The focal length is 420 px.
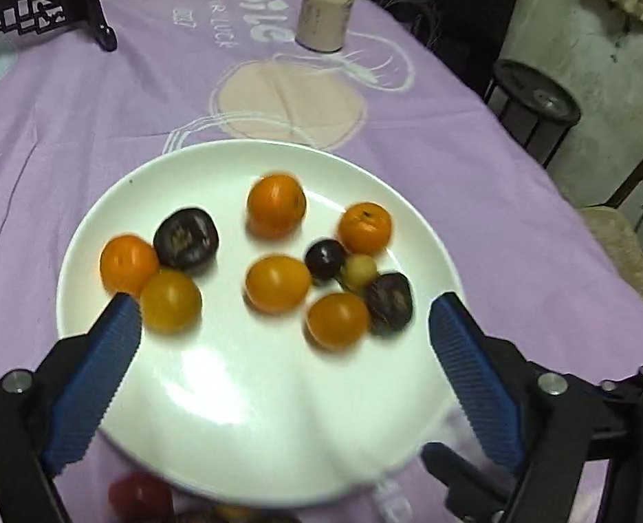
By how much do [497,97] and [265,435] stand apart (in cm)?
155.7

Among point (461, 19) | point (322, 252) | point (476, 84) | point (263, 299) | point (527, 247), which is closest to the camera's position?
point (263, 299)

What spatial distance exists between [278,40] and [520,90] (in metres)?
1.053

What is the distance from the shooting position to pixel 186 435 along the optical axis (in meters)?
0.212

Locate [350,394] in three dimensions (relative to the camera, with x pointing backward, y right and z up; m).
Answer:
(-0.252, 0.019, -0.082)

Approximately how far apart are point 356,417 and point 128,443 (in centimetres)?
13.0

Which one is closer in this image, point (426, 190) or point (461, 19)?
point (426, 190)

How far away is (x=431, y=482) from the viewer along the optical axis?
23.4 centimetres

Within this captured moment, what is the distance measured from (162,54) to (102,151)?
6.89 inches

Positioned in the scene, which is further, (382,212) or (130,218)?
(382,212)

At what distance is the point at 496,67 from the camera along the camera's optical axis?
127.0 cm

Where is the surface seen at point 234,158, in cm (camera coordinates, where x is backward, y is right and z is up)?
(-31.1, -6.6, 7.8)

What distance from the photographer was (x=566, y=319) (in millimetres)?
320

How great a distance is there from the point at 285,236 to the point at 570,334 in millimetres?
252

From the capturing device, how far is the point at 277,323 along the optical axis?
0.268 m

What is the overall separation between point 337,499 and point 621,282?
338mm

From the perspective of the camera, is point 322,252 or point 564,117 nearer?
point 322,252

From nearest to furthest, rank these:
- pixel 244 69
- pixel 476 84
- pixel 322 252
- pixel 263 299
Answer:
pixel 263 299 → pixel 322 252 → pixel 244 69 → pixel 476 84

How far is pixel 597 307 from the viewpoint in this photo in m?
0.332

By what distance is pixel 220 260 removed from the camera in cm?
28.3

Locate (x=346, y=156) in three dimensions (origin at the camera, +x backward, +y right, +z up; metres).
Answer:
(-0.374, 0.024, 0.094)

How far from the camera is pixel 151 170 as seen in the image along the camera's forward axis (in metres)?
0.278

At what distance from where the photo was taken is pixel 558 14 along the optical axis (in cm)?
119.6
